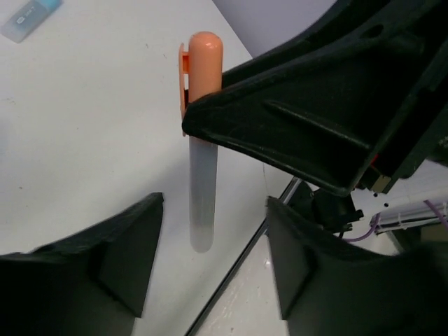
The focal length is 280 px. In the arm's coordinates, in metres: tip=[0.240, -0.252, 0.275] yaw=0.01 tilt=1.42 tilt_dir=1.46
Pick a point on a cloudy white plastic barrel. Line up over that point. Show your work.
Cloudy white plastic barrel: pixel (203, 189)
Where the gripper would land: (212, 201)
Offset right in the image ≈ -0.011 m
Offset up in the image ≈ 0.001 m
Image right, in the arm's axes = (cos(yaw), sin(yaw)) = (cos(0.01), sin(0.01)) = (1.000, 0.010)
Image up, in the arm's axes = (-sin(yaw), cos(yaw)) = (-0.010, 1.000)
Move = offset right × image right + offset up × image up = -0.011 × (1.000, 0.010) + 0.001 × (-0.010, 1.000) = (-0.011, 0.001) m
New position = tip + move = (0.240, -0.252) + (-0.011, 0.001) = (0.229, -0.251) m
Length of the move = √((-0.011)² + 0.001²) = 0.011 m
Lined up before moving (within 0.02 m)? 0.011 < 0.02, so yes
